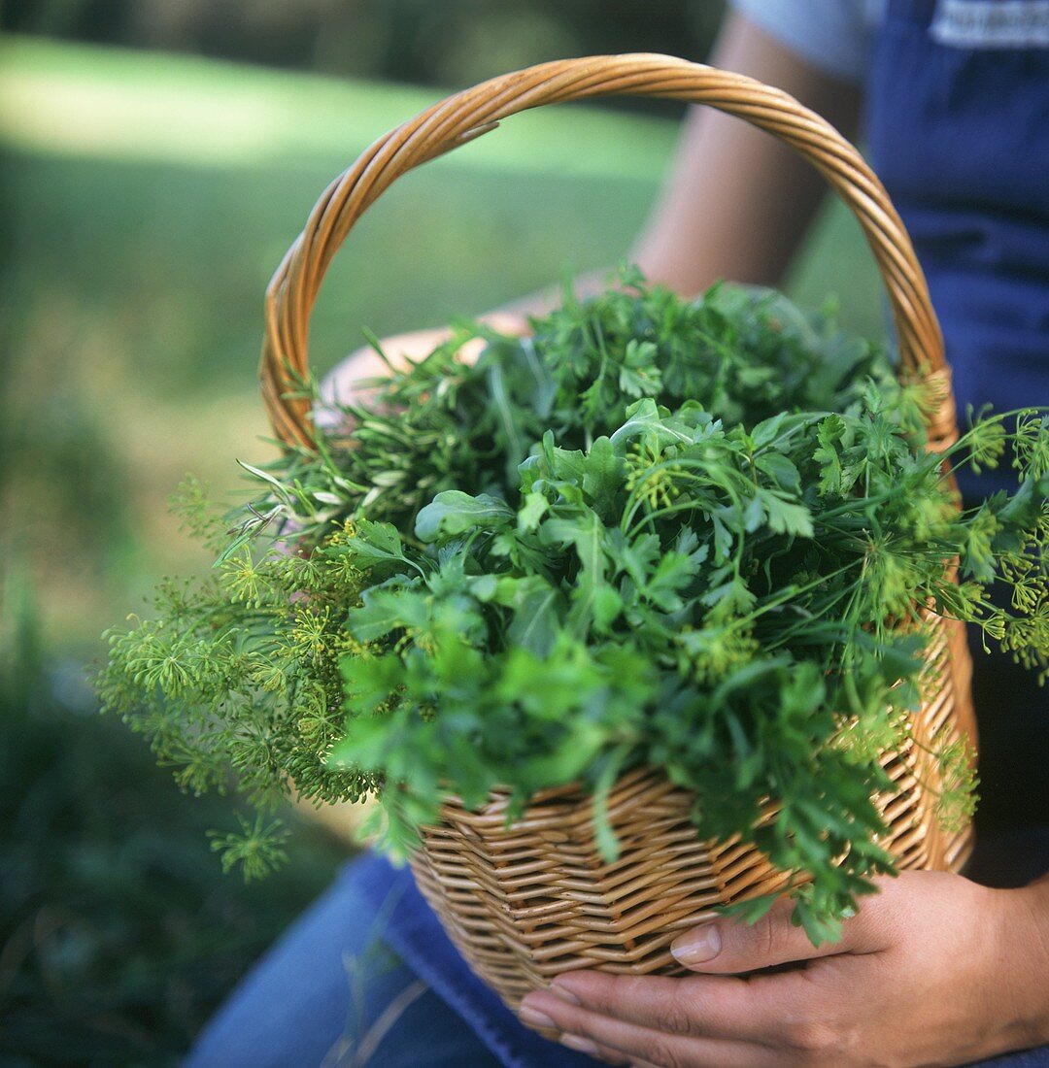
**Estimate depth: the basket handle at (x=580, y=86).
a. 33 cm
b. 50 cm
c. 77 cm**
b

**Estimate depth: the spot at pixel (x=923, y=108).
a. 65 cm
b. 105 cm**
a

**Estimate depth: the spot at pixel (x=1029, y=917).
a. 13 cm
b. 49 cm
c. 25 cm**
b

